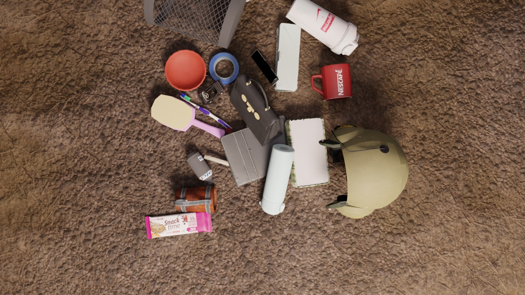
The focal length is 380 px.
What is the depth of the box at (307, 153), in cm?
111.8
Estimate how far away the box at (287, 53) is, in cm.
112.6
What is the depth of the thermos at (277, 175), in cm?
109.2
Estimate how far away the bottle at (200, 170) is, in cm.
112.3
